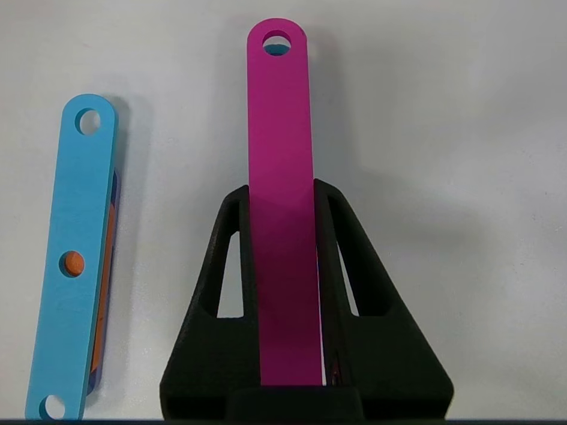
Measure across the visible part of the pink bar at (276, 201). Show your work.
Real size ≈ 2.0 cm
Opposite edges: (250, 203), (314, 200)
Apparent size = √((314 − 250)² + (203 − 200)²) = 64 px
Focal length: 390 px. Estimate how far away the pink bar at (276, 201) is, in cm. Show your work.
Depth = focal length × real size / apparent size = 390 × 2.0 / 64 = 12.2 cm
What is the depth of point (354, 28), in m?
0.138
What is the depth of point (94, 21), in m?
0.150
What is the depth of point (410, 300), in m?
0.132
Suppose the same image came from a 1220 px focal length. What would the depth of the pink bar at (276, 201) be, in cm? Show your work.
Depth = focal length × real size / apparent size = 1220 × 2.0 / 64 = 38.1 cm
